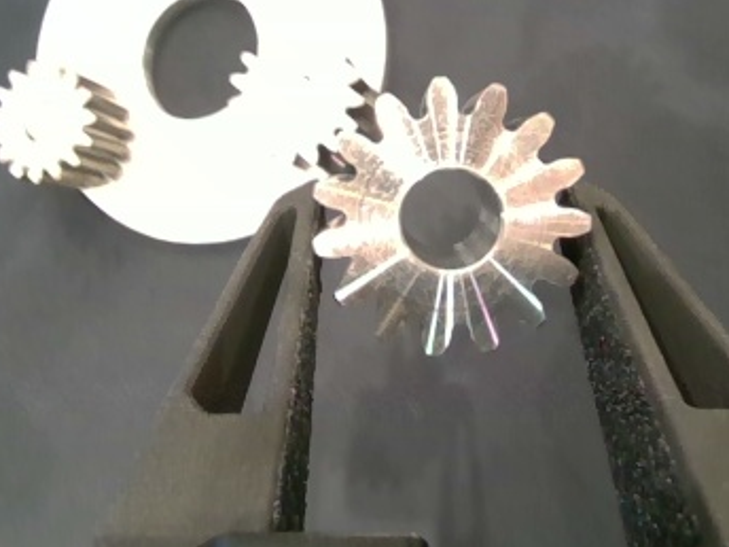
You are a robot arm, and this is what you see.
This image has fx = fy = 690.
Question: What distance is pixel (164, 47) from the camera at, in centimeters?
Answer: 26.3 centimeters.

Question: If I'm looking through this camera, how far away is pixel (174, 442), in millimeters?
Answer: 74 millimeters.

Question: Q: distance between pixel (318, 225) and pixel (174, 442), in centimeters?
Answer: 4.4 centimeters.

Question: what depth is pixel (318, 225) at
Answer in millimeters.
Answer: 107 millimeters.

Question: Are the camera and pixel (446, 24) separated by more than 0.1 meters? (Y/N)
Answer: Y.

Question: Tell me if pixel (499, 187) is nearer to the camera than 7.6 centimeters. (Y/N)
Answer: N.

